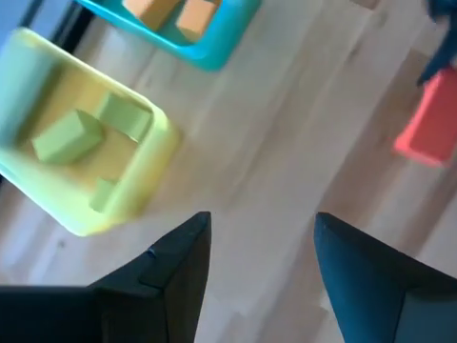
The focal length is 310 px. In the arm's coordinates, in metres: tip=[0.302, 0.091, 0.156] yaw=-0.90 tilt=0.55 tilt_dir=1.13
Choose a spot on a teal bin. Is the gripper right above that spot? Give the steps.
Teal bin: pixel (207, 52)
Where the gripper would land: (302, 222)
Offset right in the image ≈ -0.072 m
Offset up in the image ≈ 0.141 m
Image right, in the arm's axes = (cos(yaw), sin(yaw)) = (cos(-0.90), sin(-0.90)) = (0.622, -0.783)
Image up, in the arm's axes = (-sin(yaw), cos(yaw)) = (0.783, 0.622)
Move = offset right × image right + offset up × image up = -0.072 × (0.622, -0.783) + 0.141 × (0.783, 0.622) = (0.066, 0.144) m
New position = tip + move = (0.302, 0.091) + (0.066, 0.144) = (0.368, 0.235) m
Distance to move = √(0.066² + 0.144²) = 0.158 m
Lined up (within 0.02 m)? 0.158 ≥ 0.02, so no
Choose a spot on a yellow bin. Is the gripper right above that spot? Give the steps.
Yellow bin: pixel (40, 85)
Where the gripper would land: (302, 222)
Offset right in the image ≈ -0.277 m
Offset up in the image ≈ 0.147 m
Image right, in the arm's axes = (cos(yaw), sin(yaw)) = (cos(-0.90), sin(-0.90)) = (0.622, -0.783)
Image up, in the arm's axes = (-sin(yaw), cos(yaw)) = (0.783, 0.622)
Move = offset right × image right + offset up × image up = -0.277 × (0.622, -0.783) + 0.147 × (0.783, 0.622) = (-0.057, 0.308) m
New position = tip + move = (0.302, 0.091) + (-0.057, 0.308) = (0.245, 0.399) m
Distance to move = √((-0.057)² + 0.308²) = 0.313 m
Lined up (within 0.02 m)? 0.313 ≥ 0.02, so no
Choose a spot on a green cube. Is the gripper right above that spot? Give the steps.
Green cube: pixel (71, 137)
Where the gripper would land: (302, 222)
Offset right in the image ≈ -0.219 m
Offset up in the image ≈ 0.082 m
Image right, in the arm's axes = (cos(yaw), sin(yaw)) = (cos(-0.90), sin(-0.90)) = (0.622, -0.783)
Image up, in the arm's axes = (-sin(yaw), cos(yaw)) = (0.783, 0.622)
Move = offset right × image right + offset up × image up = -0.219 × (0.622, -0.783) + 0.082 × (0.783, 0.622) = (-0.072, 0.222) m
New position = tip + move = (0.302, 0.091) + (-0.072, 0.222) = (0.230, 0.313) m
Distance to move = √((-0.072)² + 0.222²) = 0.233 m
Lined up (within 0.02 m)? 0.233 ≥ 0.02, so no
